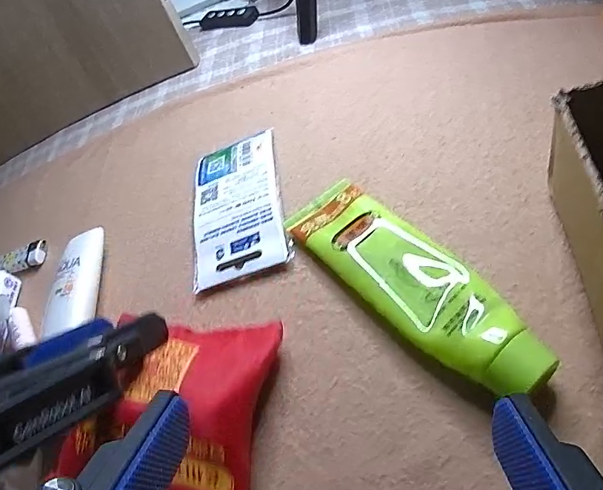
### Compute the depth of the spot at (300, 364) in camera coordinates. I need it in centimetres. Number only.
21

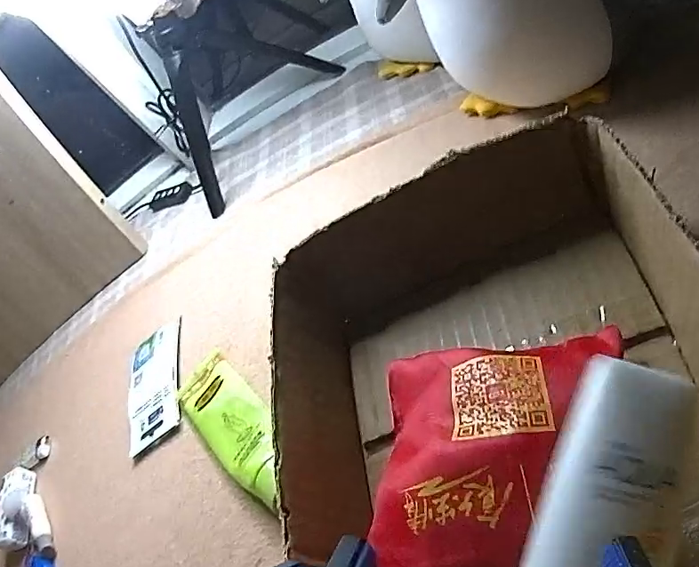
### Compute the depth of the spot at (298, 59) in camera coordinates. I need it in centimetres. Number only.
52

